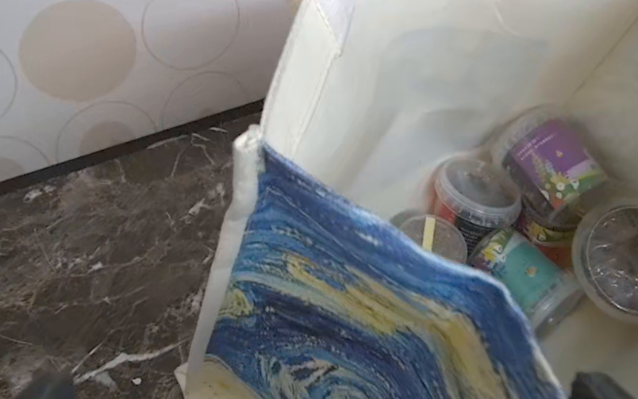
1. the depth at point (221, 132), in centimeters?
57.5
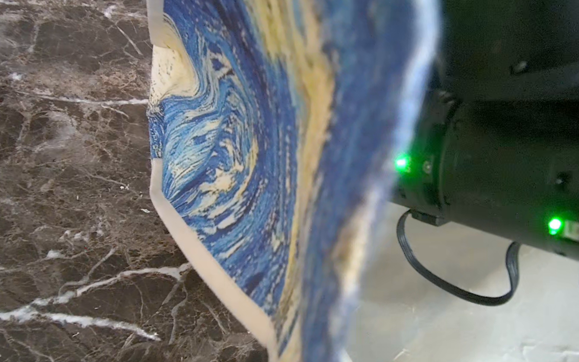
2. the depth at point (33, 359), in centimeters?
19.0
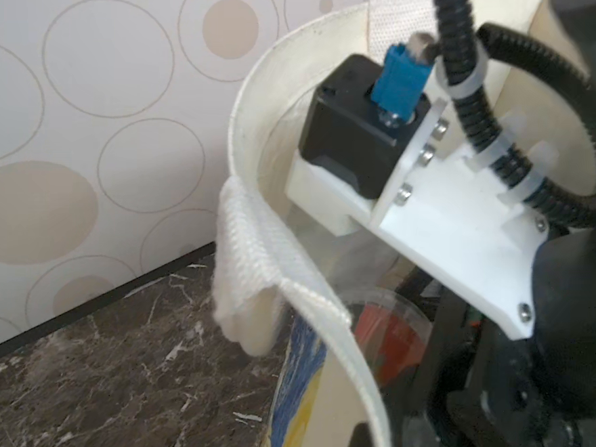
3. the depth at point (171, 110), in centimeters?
49.6
